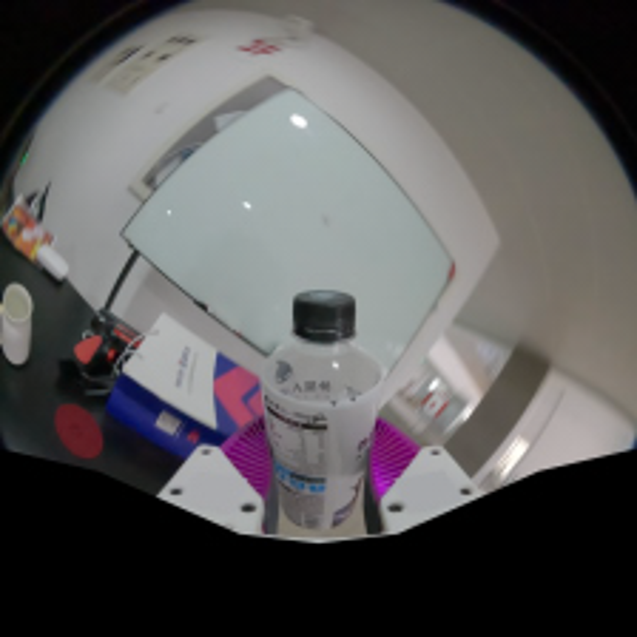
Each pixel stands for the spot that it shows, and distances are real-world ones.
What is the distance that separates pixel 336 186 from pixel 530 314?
272.6 cm

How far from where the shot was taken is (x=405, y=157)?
1269 mm

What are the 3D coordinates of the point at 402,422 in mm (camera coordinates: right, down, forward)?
(1600, 2004, 4289)

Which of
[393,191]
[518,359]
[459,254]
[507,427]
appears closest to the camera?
[393,191]

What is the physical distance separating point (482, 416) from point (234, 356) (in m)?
3.520

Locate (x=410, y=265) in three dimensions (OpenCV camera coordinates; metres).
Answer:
(0.416, -0.235, 1.058)

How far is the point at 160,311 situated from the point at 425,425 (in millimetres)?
4536

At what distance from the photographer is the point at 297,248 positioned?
0.851 m

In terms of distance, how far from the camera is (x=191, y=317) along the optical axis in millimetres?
1141

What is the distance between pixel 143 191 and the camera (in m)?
0.889

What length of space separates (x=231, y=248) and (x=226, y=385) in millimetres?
467

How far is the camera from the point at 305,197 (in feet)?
2.702

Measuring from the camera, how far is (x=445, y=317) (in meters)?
1.691

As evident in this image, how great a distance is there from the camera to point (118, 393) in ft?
0.888

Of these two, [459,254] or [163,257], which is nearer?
[163,257]

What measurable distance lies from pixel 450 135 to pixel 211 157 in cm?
159.9

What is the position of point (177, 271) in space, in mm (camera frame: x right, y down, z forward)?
(-462, -151, 712)

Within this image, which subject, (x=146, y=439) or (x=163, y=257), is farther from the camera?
(x=163, y=257)

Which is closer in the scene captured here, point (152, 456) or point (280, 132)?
point (152, 456)

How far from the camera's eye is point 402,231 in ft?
3.298

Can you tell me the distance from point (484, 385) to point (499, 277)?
1.943 m

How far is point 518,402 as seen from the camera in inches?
94.64

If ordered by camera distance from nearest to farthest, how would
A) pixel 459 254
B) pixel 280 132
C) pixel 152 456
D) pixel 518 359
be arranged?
pixel 152 456 < pixel 280 132 < pixel 459 254 < pixel 518 359
